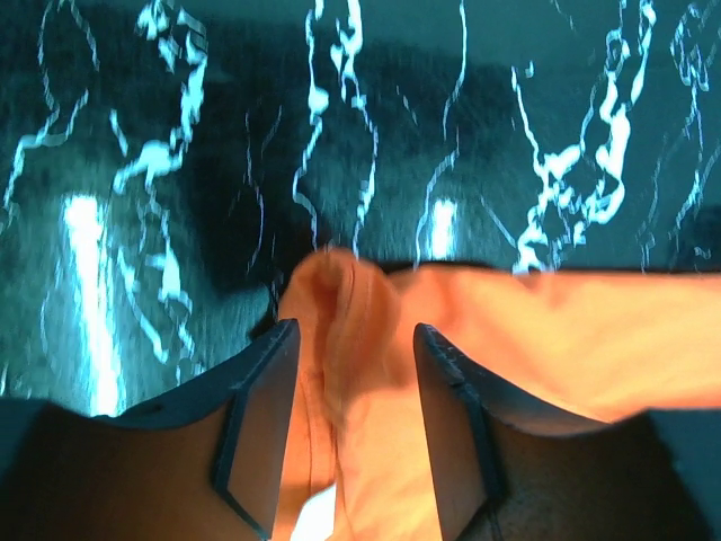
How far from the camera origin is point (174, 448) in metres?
0.05

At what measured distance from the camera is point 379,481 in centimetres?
20.7

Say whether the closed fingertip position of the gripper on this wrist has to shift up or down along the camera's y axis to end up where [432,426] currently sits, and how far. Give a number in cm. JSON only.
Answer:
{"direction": "down", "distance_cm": 2.1}

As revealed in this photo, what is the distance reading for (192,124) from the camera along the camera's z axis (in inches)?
5.47

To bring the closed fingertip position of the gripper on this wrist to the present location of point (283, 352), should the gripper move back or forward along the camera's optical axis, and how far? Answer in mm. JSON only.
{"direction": "back", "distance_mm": 32}

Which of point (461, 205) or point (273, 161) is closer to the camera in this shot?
point (273, 161)

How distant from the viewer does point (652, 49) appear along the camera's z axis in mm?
189

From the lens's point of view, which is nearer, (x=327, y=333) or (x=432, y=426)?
(x=432, y=426)

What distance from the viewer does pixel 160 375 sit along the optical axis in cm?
16.3

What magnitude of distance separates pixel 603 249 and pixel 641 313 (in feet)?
0.16

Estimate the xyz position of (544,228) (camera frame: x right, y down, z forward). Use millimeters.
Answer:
(84, -21, 202)

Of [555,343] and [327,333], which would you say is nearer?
[327,333]

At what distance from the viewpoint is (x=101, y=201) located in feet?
0.45

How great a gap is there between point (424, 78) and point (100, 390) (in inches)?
6.41

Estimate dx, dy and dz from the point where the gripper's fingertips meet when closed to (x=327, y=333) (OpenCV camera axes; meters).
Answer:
(-0.011, 0.003, 0.019)

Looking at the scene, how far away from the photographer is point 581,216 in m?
0.21

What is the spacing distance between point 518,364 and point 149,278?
0.541ft

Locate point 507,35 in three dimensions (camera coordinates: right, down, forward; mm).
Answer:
(55, -91, 165)

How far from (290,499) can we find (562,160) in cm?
19.4

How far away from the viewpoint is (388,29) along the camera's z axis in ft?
0.49

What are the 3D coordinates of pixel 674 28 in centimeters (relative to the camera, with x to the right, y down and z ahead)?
(13.6, -10.7, 18.9)

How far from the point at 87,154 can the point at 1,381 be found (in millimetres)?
82

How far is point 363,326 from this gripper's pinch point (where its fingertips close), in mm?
18

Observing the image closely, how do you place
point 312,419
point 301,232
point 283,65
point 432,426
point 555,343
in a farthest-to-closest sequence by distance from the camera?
point 555,343, point 312,419, point 301,232, point 283,65, point 432,426

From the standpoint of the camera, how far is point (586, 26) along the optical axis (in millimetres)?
175

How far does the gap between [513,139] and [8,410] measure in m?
0.18

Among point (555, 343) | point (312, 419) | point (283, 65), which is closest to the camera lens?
point (283, 65)
